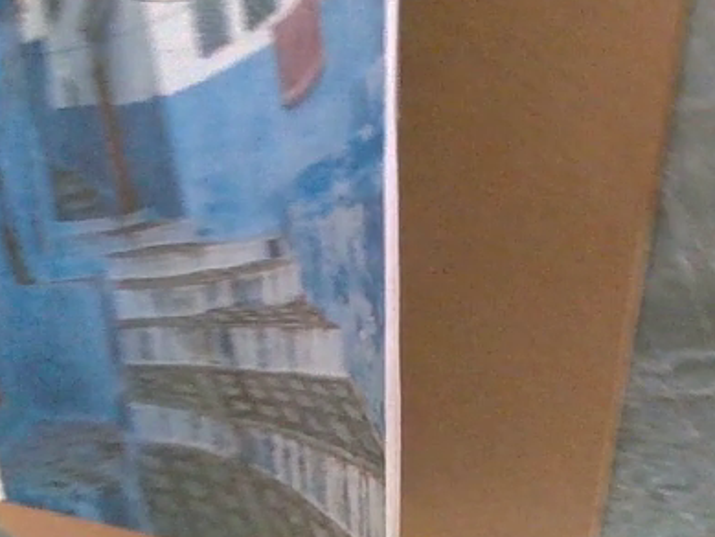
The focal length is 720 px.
Operator: the depth at point (x=155, y=418)? A rough figure will do.
Robot: 23 centimeters
Operator: Need the closer of point (x=544, y=449) and point (x=714, y=151) to the camera.
Robot: Point (x=714, y=151)
Operator: In this photo, does the brown board at (x=533, y=208) lie less than 20 centimeters from the point the shot was taken from? True or false?
Robot: True
